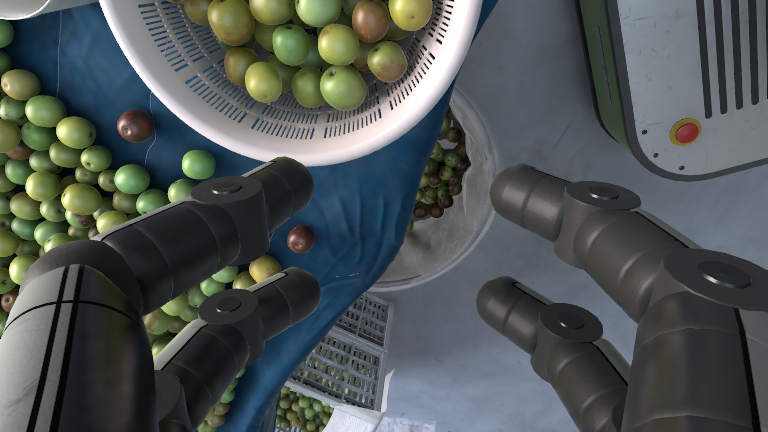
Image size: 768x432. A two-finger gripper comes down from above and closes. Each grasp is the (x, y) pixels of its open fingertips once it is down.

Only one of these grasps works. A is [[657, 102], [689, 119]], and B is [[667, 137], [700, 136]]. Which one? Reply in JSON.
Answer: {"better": "B", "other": "finger_hits_object"}

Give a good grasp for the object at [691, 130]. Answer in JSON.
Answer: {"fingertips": [[671, 146], [699, 117]]}

